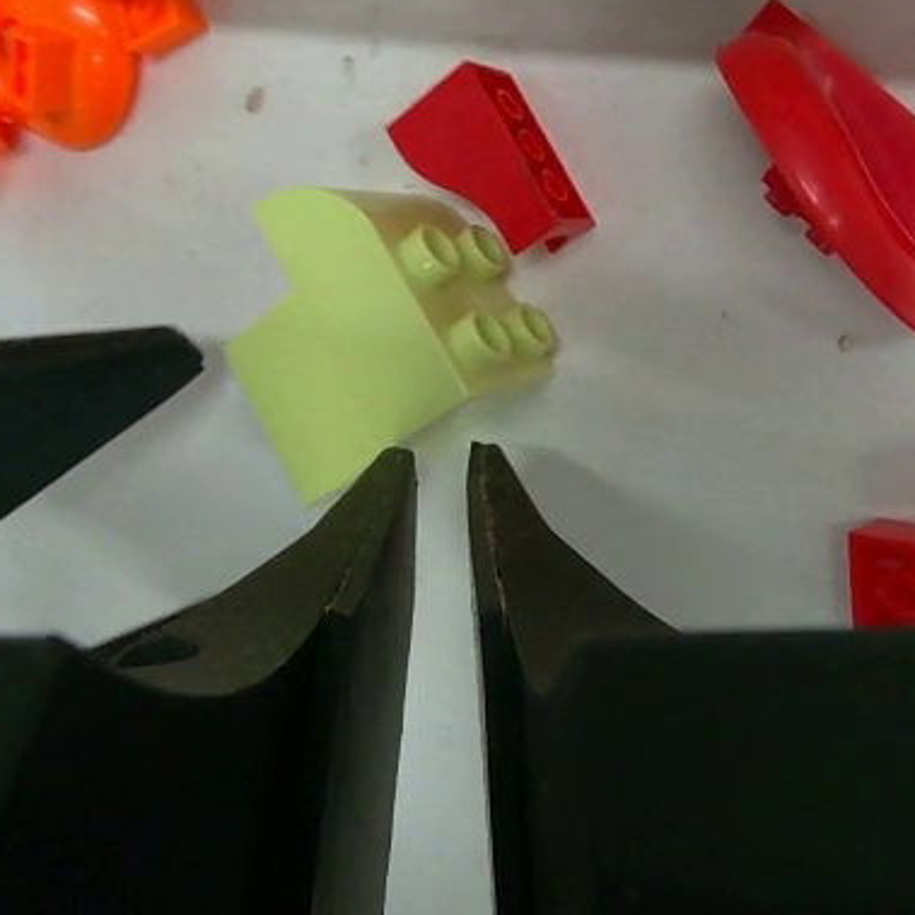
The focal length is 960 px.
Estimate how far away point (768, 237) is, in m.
0.148
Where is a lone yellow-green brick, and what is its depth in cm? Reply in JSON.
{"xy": [387, 339], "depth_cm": 14.7}
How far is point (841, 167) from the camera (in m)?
0.109
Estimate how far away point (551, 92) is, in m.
0.163
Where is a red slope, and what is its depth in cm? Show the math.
Location: (493, 155)
Edge pixels: (433, 89), (565, 243)
Size in pixels = √((565 − 433)² + (243 − 89)²) = 203 px
Real size ≈ 3.3 cm
Distance = focal length × real size / size in pixels = 960 × 3.3 / 203 = 15.6 cm
